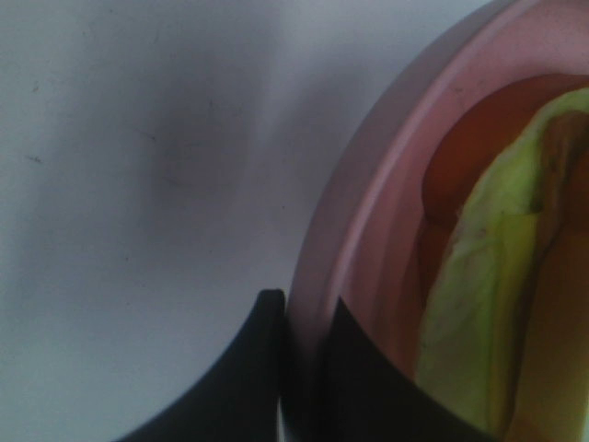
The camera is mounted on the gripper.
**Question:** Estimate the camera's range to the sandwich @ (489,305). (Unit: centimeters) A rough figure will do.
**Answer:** Approximately 12 centimeters.

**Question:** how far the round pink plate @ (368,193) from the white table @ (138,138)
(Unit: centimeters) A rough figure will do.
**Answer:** Approximately 14 centimeters.

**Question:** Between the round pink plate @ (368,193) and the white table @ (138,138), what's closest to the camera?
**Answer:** The round pink plate.

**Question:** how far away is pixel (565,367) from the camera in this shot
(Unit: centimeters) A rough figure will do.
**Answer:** Approximately 12 centimeters.

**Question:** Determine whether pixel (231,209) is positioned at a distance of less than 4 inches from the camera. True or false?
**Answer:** False.

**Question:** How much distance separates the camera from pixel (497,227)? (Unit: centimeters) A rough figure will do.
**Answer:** Approximately 12 centimeters.

